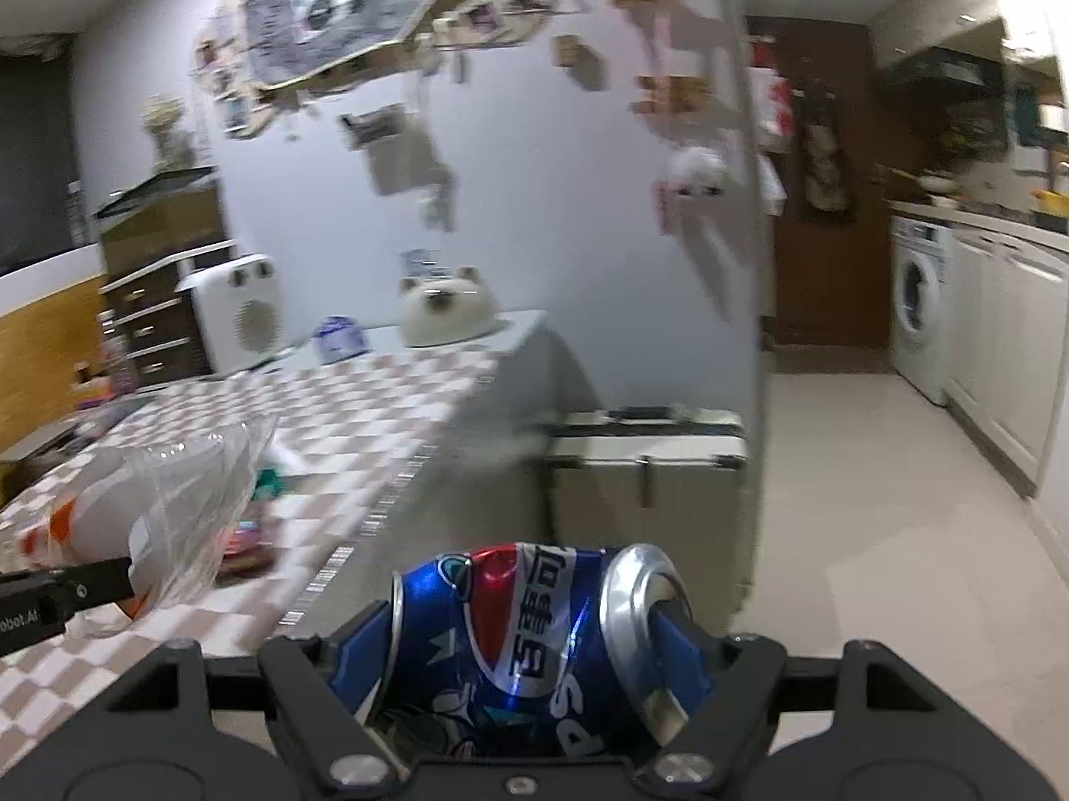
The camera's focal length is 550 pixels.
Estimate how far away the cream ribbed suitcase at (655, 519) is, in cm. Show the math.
Actual size ≈ 32.3 cm
Edges: (552, 518), (739, 520)
Size in the image = √((739 − 552)² + (520 − 518)²) = 187 px
Depth = focal length × actual size ÷ size in the image = 550 × 32.3 ÷ 187 = 95.0 cm
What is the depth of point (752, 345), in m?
0.943
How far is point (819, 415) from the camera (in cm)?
206.5
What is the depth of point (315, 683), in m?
0.076
